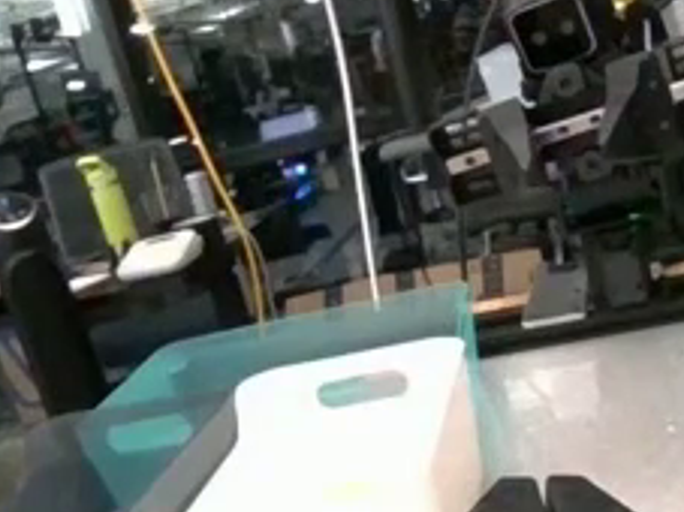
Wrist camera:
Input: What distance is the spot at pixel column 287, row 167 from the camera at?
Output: The spot at pixel column 287, row 167 appears at a camera distance of 11.6 feet.
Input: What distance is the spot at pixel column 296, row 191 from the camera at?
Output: The spot at pixel column 296, row 191 appears at a camera distance of 11.5 feet.
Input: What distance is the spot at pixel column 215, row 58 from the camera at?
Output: The spot at pixel column 215, row 58 appears at a camera distance of 11.7 feet.
